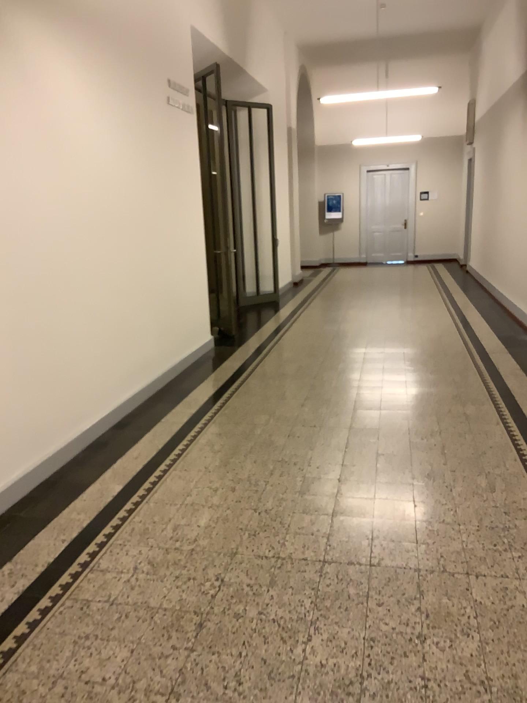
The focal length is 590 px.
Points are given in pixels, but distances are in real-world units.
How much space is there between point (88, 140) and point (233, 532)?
9.17 feet

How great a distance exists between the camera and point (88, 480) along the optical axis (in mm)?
3436

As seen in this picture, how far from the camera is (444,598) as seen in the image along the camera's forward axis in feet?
7.52

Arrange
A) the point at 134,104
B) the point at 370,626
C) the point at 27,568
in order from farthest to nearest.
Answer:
the point at 134,104
the point at 27,568
the point at 370,626

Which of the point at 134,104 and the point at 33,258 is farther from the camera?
the point at 134,104

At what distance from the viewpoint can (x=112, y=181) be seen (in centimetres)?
439

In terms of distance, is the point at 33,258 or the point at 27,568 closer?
the point at 27,568

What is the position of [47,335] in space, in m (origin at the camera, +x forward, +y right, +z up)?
(3.55, -1.30, 0.05)

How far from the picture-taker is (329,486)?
3.26m

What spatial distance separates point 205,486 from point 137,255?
88.6 inches

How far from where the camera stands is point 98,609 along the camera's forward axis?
2320mm

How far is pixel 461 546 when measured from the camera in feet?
8.64

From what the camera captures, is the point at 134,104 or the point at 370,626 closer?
the point at 370,626

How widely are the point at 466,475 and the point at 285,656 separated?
1.69 m

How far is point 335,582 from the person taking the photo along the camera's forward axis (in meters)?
2.41

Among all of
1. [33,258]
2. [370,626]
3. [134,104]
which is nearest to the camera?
[370,626]

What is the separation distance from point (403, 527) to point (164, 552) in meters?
1.12

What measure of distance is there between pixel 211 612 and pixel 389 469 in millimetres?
1512

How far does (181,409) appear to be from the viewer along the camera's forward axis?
180 inches

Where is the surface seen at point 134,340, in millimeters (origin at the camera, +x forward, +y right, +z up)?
(4762, -1031, 26)

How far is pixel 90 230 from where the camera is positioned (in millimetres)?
4082

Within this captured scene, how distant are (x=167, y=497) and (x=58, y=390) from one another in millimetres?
1037

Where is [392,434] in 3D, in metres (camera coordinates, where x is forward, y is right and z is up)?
(3.94, 0.87, -0.60)
